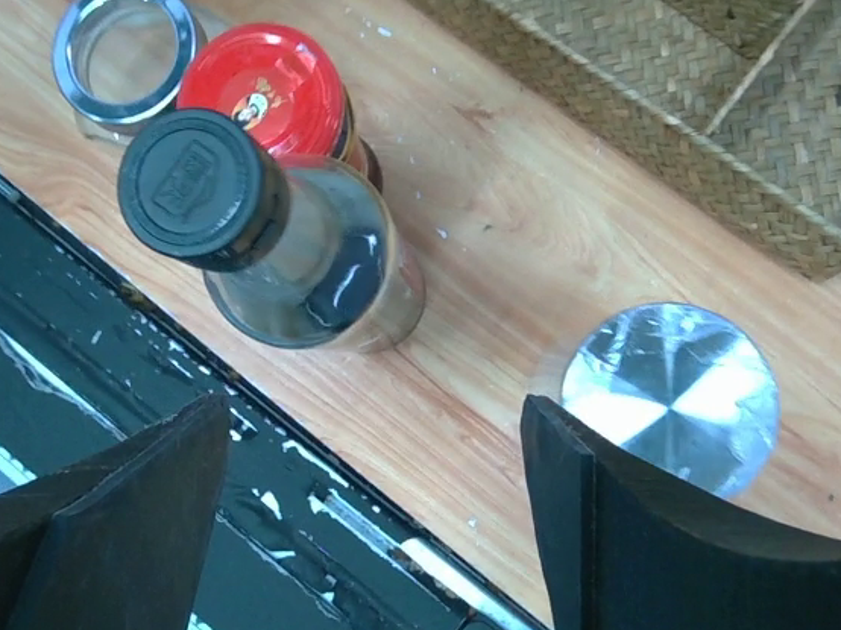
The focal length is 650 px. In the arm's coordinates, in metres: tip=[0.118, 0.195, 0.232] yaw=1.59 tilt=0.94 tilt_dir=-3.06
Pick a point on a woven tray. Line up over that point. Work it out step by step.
Woven tray: pixel (818, 137)
Spot straight below the gripper: (427, 391)
Offset right in the image ~ 0.215 m
Offset up in the image ~ 0.137 m
Image right, in the arm's axes = (cos(yaw), sin(yaw)) = (cos(1.59), sin(1.59)) = (-0.019, 1.000)
Image up, in the arm's axes = (-sin(yaw), cos(yaw)) = (-1.000, -0.019)
Move = offset right * image right + offset up * image up = 0.215 * (-0.019, 1.000) + 0.137 * (-1.000, -0.019) = (-0.141, 0.212) m
Goal = tip + move = (0.118, 0.195) + (-0.141, 0.212) = (-0.023, 0.407) m
Length of the move = sqrt((-0.141)**2 + 0.212**2) = 0.255 m
Lined up to begin with (within 0.02 m)? 0.255 >= 0.02, so no
